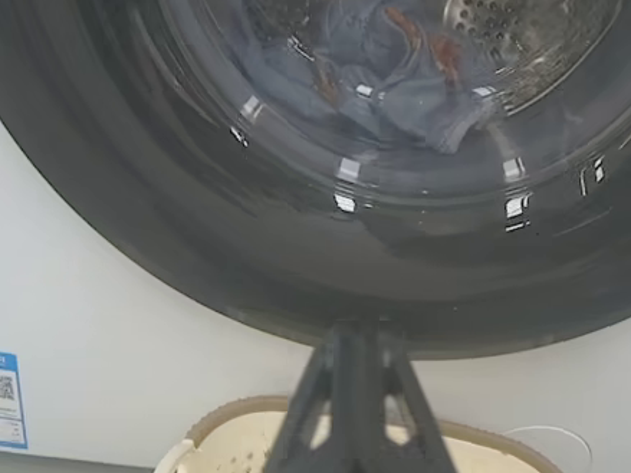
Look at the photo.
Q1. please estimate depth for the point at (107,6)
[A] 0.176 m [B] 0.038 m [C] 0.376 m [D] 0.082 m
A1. C

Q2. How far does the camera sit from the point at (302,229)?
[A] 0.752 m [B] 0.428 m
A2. B

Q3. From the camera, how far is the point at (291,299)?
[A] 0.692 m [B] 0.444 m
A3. B

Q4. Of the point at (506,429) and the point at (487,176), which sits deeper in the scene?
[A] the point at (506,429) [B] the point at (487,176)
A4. A

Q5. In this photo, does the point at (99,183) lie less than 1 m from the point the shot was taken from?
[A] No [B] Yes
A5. B

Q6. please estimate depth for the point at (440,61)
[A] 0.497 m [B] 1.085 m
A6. A

